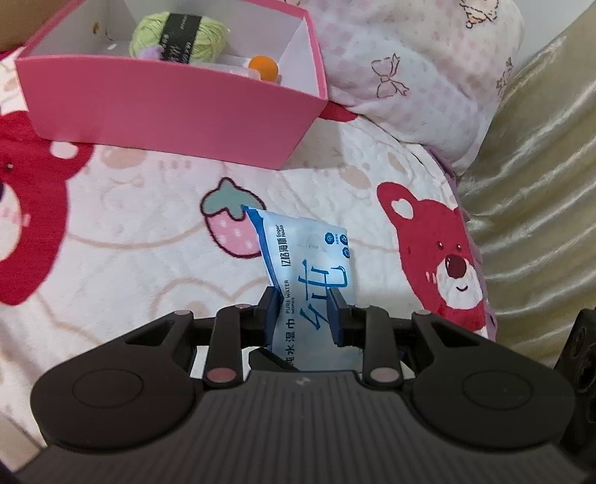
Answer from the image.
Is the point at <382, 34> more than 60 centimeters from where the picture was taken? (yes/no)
No.
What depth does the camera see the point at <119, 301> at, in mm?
Approx. 173 millimeters.
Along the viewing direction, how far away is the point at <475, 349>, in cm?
Approx. 6.3 centimeters.
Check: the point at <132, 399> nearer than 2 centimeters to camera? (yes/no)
No.
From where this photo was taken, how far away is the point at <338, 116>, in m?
Approx. 0.380 meters.
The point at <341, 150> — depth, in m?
Approx. 0.350 meters.
